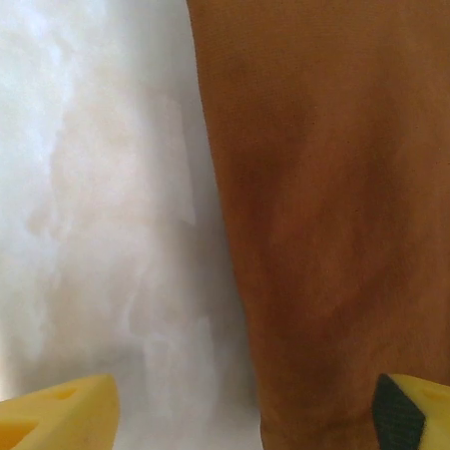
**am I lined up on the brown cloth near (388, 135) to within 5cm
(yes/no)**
no

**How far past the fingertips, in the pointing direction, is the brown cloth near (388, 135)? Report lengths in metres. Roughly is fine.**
0.07m

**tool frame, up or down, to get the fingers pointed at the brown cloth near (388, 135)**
up

